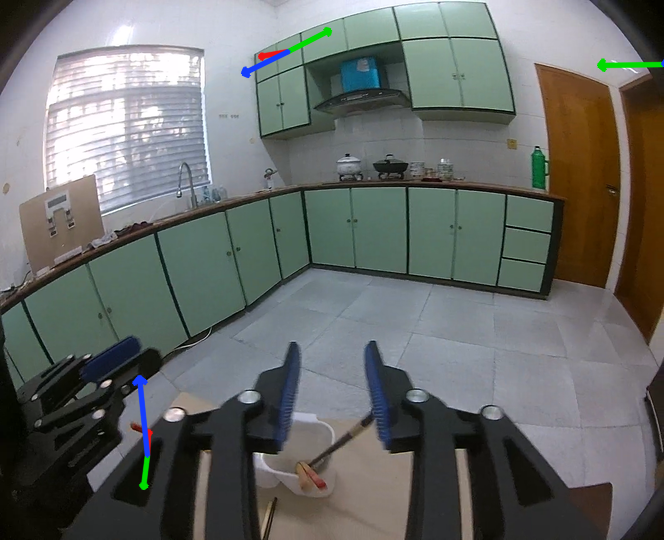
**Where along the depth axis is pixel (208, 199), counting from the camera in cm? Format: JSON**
{"value_cm": 188}

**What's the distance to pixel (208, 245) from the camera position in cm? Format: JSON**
{"value_cm": 143}

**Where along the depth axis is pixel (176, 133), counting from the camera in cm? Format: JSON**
{"value_cm": 150}

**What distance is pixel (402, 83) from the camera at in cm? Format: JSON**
{"value_cm": 177}

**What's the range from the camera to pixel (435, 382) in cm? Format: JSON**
{"value_cm": 102}

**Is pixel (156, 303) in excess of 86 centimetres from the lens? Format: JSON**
{"value": true}

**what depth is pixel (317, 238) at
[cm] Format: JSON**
{"value_cm": 232}

